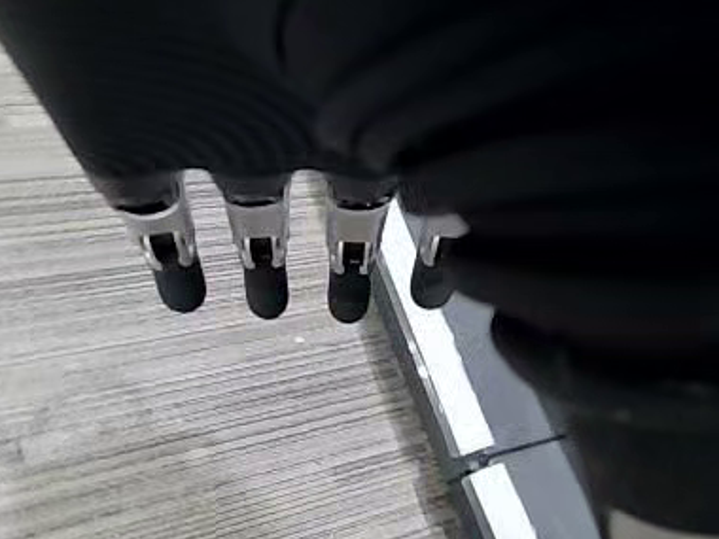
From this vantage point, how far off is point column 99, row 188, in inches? I'd estimate 3.6 inches.
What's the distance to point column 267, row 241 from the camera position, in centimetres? Somewhere near 16.7 centimetres.
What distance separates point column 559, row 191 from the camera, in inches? It's roughly 2.1 inches from the lens.
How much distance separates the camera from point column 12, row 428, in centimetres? 61.5 centimetres.
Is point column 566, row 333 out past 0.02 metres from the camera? Yes.
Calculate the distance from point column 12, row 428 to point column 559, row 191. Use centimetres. Roughly 70.7 centimetres.
